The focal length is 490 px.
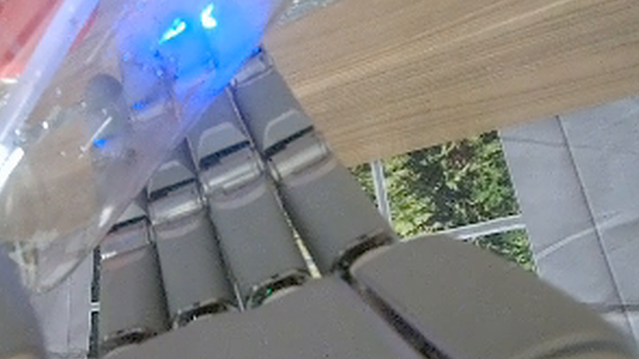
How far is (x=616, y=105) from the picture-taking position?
0.518 meters

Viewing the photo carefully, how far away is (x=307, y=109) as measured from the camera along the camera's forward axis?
456mm

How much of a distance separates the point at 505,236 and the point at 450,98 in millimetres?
131

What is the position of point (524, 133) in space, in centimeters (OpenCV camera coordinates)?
(18.3, -3.8, 53.5)

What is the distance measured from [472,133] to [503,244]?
0.343ft

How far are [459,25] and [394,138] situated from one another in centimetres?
16.2

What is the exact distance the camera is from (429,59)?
1.362ft

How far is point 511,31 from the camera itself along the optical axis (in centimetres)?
39.9

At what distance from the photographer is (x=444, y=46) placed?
402 mm

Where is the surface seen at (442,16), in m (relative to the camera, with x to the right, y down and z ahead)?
(0.077, -0.101, 0.371)

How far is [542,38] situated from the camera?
1.355 ft

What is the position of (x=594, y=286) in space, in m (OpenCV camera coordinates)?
(0.215, 0.083, 0.476)

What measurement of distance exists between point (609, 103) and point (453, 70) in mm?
168

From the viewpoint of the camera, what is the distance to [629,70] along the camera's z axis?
0.475m

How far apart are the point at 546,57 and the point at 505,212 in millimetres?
139

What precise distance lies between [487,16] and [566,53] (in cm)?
9.0

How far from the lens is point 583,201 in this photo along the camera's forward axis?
50.0 cm

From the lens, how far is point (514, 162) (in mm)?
530
